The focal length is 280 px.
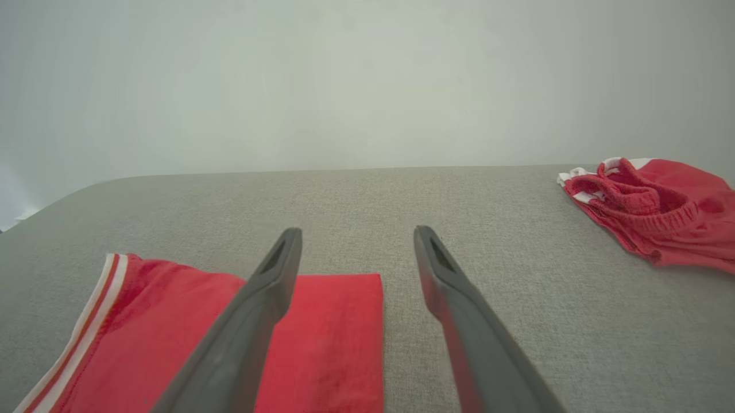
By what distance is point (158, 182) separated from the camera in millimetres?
495

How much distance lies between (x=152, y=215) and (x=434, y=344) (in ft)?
1.282

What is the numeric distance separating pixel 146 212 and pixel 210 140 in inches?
12.27

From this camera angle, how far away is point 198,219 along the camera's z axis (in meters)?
0.343

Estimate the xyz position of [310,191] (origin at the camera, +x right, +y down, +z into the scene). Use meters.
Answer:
(-0.077, -0.050, 0.379)

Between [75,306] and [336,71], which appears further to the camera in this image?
[336,71]

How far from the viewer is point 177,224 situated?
340 millimetres

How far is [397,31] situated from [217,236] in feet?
1.414

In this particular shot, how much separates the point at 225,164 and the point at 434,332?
0.642 metres

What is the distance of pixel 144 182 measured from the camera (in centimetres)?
50.8

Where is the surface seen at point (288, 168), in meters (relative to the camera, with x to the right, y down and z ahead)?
(-0.181, -0.137, 0.639)

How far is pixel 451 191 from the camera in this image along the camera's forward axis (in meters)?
0.342

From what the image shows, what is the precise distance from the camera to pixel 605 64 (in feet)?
1.459

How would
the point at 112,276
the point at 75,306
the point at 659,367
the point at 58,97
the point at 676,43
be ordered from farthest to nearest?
the point at 58,97 > the point at 676,43 > the point at 75,306 > the point at 112,276 > the point at 659,367

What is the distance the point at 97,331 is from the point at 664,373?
361 millimetres

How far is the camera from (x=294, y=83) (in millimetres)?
538

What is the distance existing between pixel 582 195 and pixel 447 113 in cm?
30.9

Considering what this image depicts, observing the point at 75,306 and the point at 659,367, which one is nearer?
the point at 659,367

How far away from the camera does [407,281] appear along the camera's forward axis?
230 millimetres

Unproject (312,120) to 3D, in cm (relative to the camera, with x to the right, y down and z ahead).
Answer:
(-11.3, -22.0, 57.2)

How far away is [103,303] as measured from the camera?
0.189 meters

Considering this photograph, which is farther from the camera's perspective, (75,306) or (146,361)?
(75,306)

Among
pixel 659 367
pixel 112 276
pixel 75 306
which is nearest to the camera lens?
pixel 659 367
